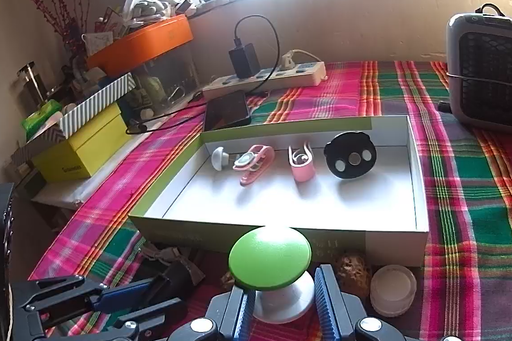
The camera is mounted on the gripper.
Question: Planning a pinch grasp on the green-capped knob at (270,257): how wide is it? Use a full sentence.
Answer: The green-capped knob at (270,257) is roughly 3.2 centimetres across.

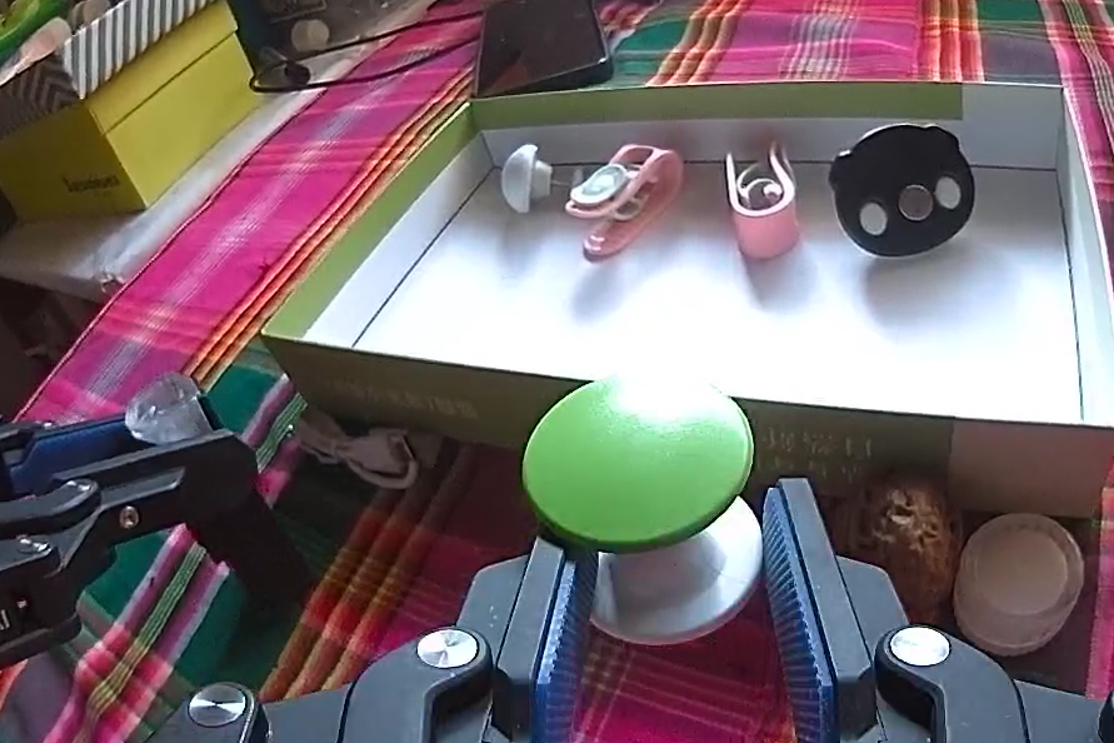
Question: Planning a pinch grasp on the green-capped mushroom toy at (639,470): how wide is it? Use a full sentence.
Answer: The green-capped mushroom toy at (639,470) is roughly 2.7 centimetres across.

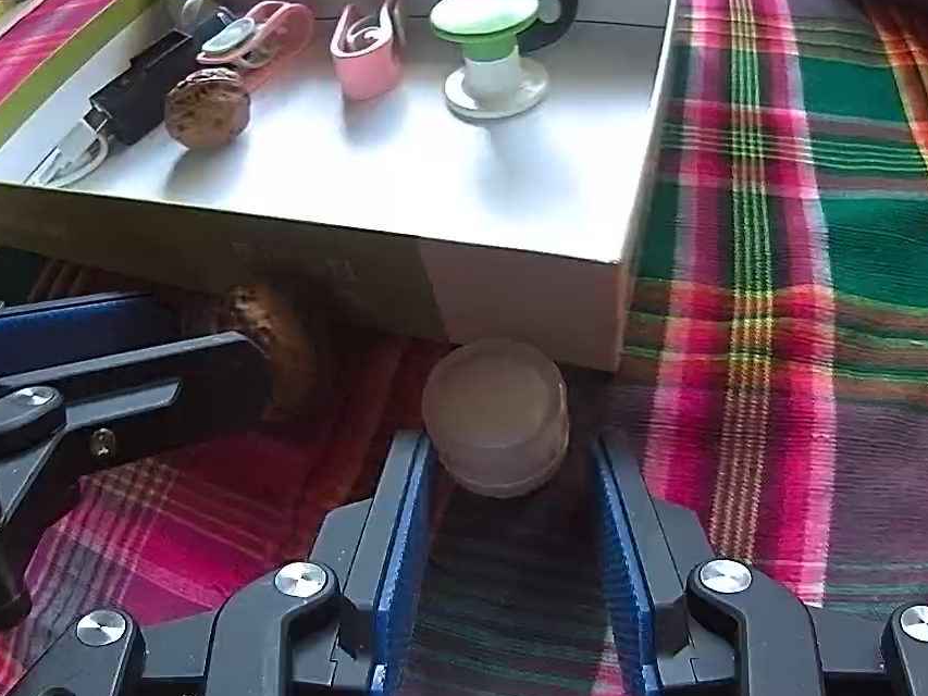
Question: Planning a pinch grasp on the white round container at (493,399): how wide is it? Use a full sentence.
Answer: The white round container at (493,399) is roughly 2.6 centimetres across.

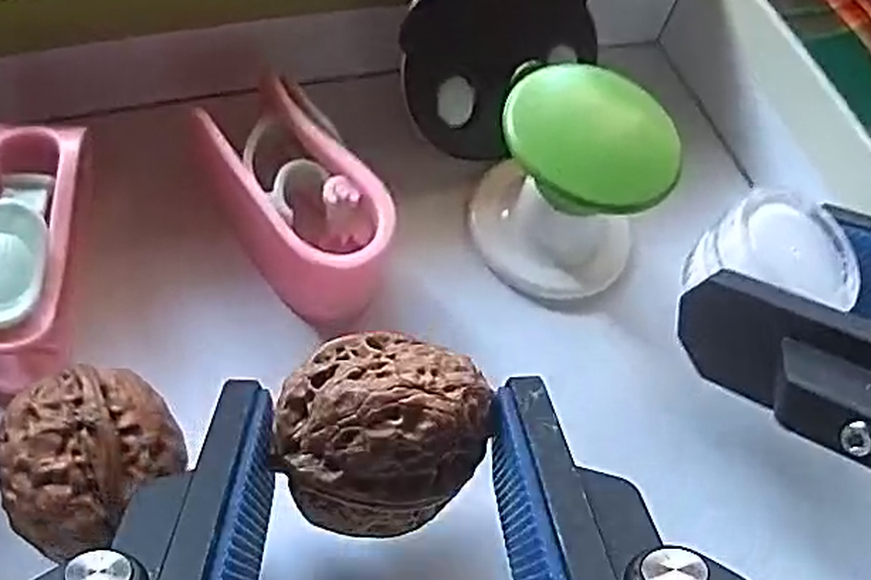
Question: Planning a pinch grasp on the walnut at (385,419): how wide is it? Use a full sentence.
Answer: The walnut at (385,419) is roughly 2.7 centimetres across.

